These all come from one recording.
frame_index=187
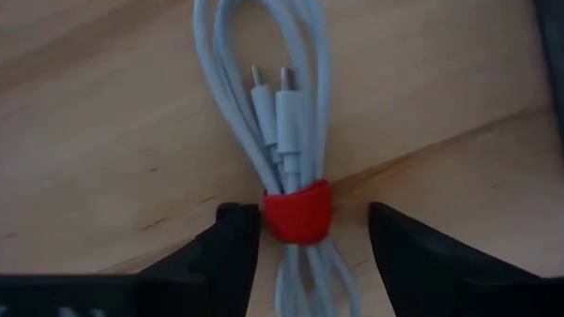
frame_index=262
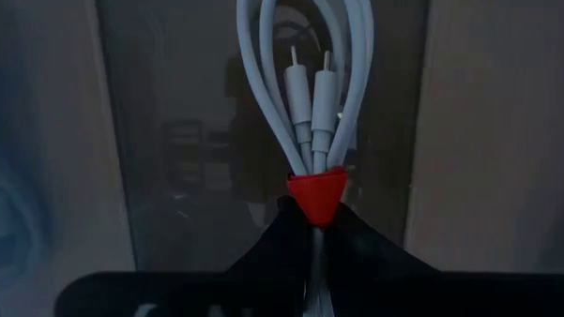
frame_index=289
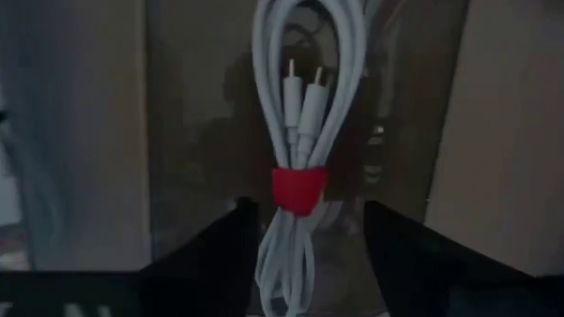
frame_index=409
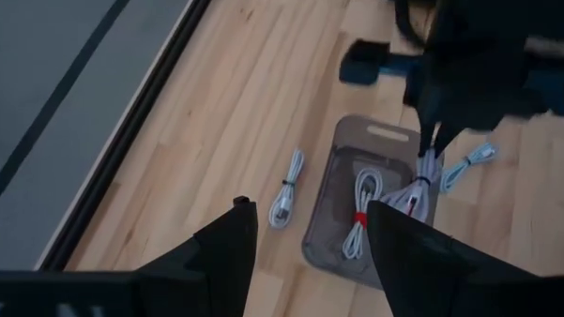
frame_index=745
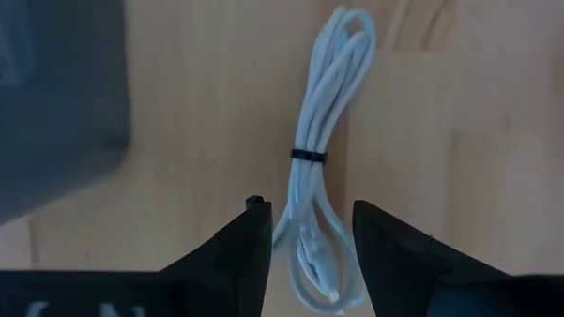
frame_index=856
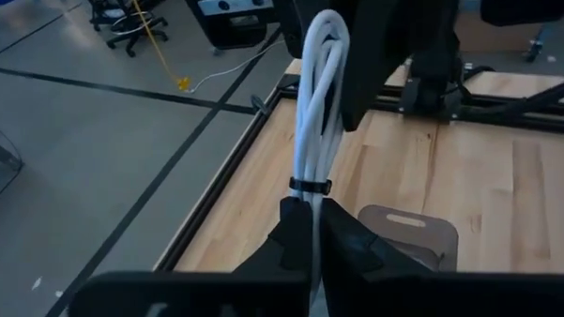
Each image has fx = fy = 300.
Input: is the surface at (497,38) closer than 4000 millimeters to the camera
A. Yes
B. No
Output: A. Yes
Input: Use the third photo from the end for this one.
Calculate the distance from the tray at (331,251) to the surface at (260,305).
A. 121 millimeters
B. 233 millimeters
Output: A. 121 millimeters
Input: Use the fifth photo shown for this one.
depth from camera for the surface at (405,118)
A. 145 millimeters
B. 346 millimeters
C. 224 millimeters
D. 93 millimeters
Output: A. 145 millimeters
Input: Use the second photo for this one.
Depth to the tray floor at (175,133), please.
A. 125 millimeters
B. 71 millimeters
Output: A. 125 millimeters
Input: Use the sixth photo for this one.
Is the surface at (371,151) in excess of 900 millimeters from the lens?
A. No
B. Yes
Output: A. No
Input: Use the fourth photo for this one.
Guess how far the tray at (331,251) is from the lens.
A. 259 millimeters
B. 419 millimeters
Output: B. 419 millimeters
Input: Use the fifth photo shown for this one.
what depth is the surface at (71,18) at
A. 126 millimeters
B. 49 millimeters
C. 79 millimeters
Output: A. 126 millimeters
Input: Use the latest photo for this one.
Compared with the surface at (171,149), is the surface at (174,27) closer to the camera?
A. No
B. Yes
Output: A. No
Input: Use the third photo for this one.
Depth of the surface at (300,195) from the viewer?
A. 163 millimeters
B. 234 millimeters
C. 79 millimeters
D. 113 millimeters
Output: D. 113 millimeters
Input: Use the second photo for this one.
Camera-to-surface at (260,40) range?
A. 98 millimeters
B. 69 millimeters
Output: A. 98 millimeters
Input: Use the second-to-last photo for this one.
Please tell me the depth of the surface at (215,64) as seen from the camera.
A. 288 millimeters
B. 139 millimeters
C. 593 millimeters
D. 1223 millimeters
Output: B. 139 millimeters
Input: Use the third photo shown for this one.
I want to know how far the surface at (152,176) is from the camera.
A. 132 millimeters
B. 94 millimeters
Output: A. 132 millimeters
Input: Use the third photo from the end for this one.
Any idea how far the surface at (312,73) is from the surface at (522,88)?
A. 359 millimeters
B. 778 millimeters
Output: A. 359 millimeters
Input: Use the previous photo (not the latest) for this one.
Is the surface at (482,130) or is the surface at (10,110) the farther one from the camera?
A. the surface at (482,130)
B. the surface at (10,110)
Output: A. the surface at (482,130)
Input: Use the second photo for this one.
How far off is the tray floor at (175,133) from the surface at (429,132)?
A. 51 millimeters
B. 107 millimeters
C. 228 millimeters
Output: B. 107 millimeters
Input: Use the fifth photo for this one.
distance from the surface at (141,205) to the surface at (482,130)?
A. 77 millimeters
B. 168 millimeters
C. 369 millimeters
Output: B. 168 millimeters
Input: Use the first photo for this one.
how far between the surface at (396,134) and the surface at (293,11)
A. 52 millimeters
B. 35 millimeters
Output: A. 52 millimeters
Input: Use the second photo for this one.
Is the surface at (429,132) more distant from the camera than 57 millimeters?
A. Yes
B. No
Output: A. Yes
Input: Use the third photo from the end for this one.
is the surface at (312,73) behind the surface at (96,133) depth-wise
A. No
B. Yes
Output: A. No
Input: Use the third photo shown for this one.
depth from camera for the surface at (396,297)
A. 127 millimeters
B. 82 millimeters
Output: B. 82 millimeters
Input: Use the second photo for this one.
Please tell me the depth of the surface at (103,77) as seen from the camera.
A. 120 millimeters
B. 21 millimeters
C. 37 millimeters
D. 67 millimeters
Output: A. 120 millimeters
